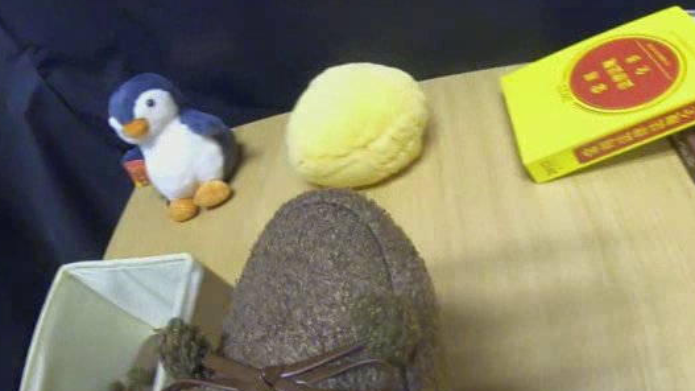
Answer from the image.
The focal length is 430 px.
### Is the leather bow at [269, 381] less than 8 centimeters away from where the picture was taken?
no

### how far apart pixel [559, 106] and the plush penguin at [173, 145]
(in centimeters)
48.0

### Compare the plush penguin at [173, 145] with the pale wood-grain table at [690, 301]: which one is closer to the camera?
pale wood-grain table

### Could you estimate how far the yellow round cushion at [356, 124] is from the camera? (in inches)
17.5

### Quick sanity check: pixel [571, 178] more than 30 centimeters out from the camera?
yes

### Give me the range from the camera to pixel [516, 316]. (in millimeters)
337

